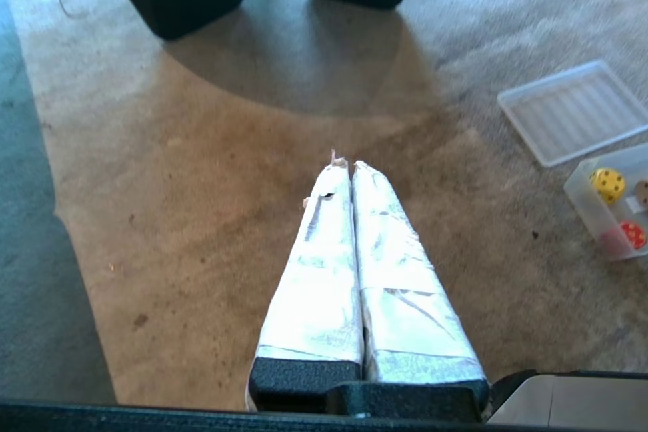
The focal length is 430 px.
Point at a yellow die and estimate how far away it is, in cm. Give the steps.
Position in the image: (605, 179)
Opposite edges: (598, 168), (619, 197)
Apparent size = √((619 - 598)² + (197 - 168)²) = 36 px
Actual size ≈ 6.0 cm
Distance = focal length · actual size / apparent size = 430 · 6.0 / 36 = 71.7 cm
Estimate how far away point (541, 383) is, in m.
0.44
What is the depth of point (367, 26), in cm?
99.6
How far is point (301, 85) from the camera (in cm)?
92.5
